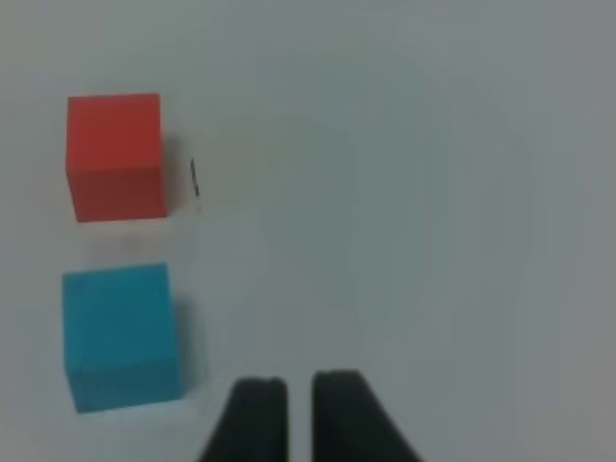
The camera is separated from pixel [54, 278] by 39.7 centimetres.
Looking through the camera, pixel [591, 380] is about 38.4 centimetres away.
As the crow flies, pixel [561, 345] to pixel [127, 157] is 18.9 centimetres.
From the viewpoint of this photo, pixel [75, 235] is 41.0 centimetres away.
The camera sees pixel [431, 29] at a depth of 49.6 centimetres.
